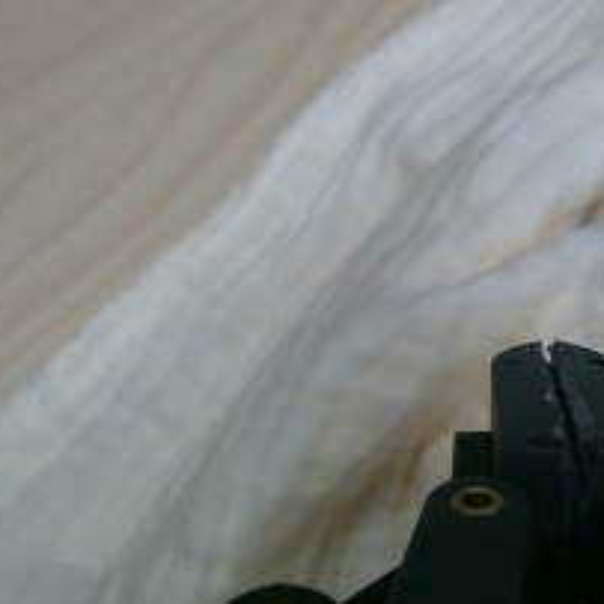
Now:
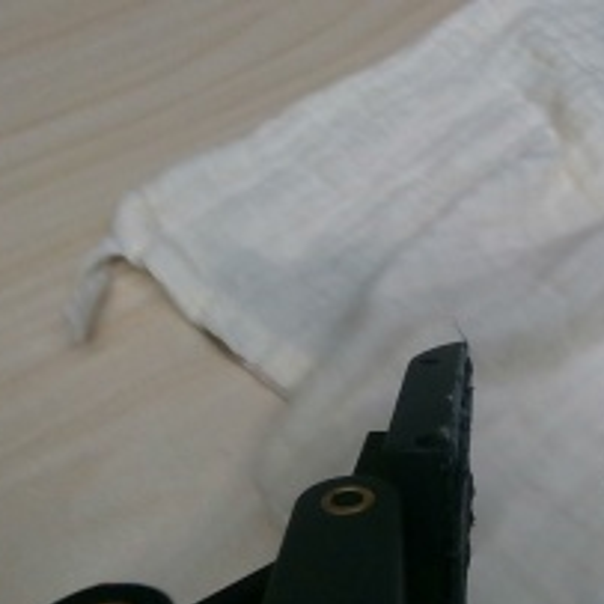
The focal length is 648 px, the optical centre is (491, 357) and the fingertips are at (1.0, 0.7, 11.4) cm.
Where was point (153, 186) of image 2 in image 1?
out of view
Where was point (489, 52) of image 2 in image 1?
[346, 173]
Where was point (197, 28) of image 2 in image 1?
out of view
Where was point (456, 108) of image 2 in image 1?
[320, 267]
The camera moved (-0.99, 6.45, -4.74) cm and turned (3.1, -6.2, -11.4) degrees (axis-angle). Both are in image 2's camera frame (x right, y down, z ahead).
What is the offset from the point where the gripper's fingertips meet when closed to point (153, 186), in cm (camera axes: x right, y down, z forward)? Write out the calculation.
Match in image 1: out of view, so can't triangulate
Depth ≈ 19.1 cm
Right of the camera = (x - centre x) × depth / focal length = (153 - 491) × 19.1 / 648 = -10.0 cm
Down from the camera = (y - centre y) × depth / focal length = (186 - 357) × 19.1 / 648 = -5.0 cm
Offset = (right, down, depth) - fingertips = (-10.0, -5.0, 19.1) - (1.0, 0.7, 11.4) = (-11.0, -5.7, 7.7) cm
Between the fingers? no
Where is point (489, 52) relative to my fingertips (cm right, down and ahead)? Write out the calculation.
Match in image 1: (346, 173)
Lens distortion: small
Without the rotation = (346, 173) rotated by (-3.1, 6.2, 11.4) degrees = (454, 195)
Shift in y = 195 - 52 = 143 px
Pixels from centre = 195 - 357 = -162 px
Depth = (focal length × move down - pixels from centre × move ahead) / shift = (648 × 6.45 - (-162) × (-4.74)) / 143 = (4179.6 - 767.88) / 143 = 3411.72 / 143 = 23.9 cm
Right of the camera = (x - centre x) × depth / focal length = (489 - 491) × 23.9 / 648 = -0.1 cm
Down from the camera = (y - centre y) × depth / focal length = (52 - 357) × 23.9 / 648 = -11.2 cm
Offset = (right, down, depth) - fingertips = (-0.1, -11.2, 23.9) - (1.0, 0.7, 11.4) = (-1.1, -11.9, 12.5) cm
Between the fingers? no
